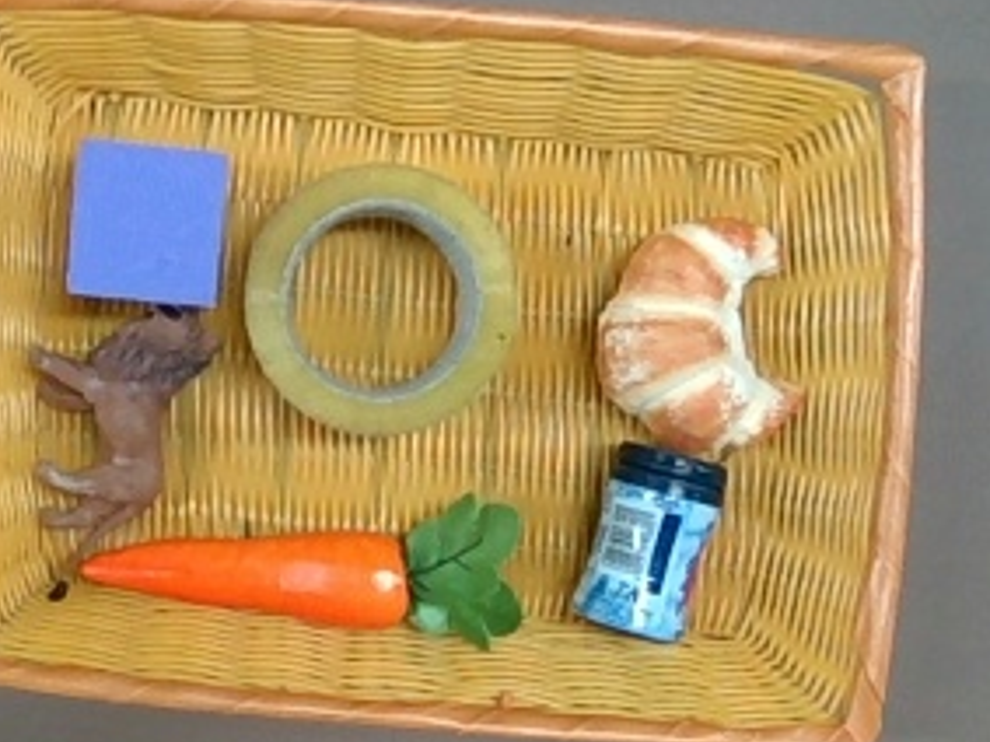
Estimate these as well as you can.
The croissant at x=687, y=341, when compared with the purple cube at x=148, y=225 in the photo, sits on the right.
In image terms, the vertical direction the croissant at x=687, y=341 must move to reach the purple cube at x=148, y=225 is up.
